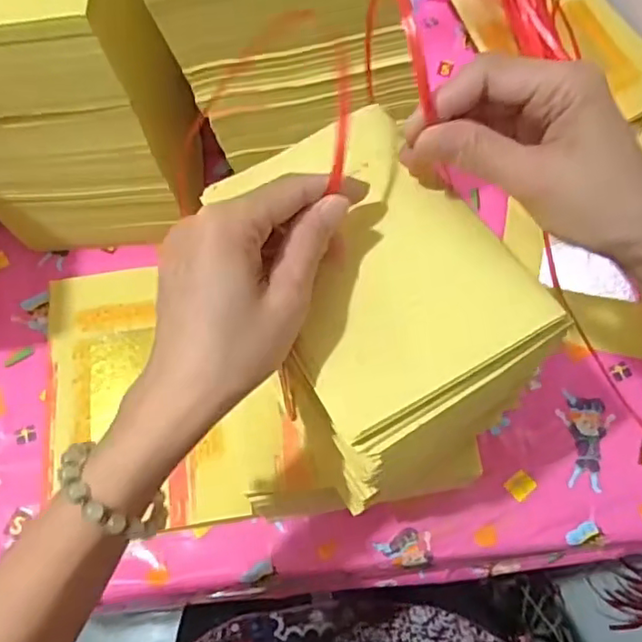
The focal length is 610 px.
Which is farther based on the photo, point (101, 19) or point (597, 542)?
point (597, 542)

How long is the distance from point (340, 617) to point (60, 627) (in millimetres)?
407

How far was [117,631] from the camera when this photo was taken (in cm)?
115.0

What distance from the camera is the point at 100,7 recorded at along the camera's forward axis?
0.390 meters

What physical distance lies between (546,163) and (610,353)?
1.002 ft

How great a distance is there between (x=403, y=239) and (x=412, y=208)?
0.019 meters

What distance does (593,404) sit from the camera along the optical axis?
50.5cm

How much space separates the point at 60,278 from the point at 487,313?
41.8cm

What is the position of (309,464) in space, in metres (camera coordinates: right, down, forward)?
(-0.008, 0.097, 0.415)

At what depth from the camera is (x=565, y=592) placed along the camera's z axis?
0.990 m

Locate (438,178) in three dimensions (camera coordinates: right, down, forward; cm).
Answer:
(6.2, -7.5, 32.4)

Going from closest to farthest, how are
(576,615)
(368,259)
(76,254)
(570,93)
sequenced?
(570,93) < (368,259) < (76,254) < (576,615)

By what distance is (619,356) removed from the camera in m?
0.518

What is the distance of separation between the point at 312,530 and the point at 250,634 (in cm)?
20.9

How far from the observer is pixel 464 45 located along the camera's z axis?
687mm

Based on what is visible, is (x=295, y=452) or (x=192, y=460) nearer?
(x=295, y=452)

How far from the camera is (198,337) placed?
0.254 m

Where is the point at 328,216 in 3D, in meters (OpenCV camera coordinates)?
(0.004, -0.048, 0.285)

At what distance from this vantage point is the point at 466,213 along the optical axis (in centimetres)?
31.7

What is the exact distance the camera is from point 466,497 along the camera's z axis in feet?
1.571

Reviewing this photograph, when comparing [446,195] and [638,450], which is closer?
[446,195]

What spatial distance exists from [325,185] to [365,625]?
0.482 metres

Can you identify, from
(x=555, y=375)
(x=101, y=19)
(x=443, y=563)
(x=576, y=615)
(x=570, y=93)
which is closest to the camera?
(x=570, y=93)
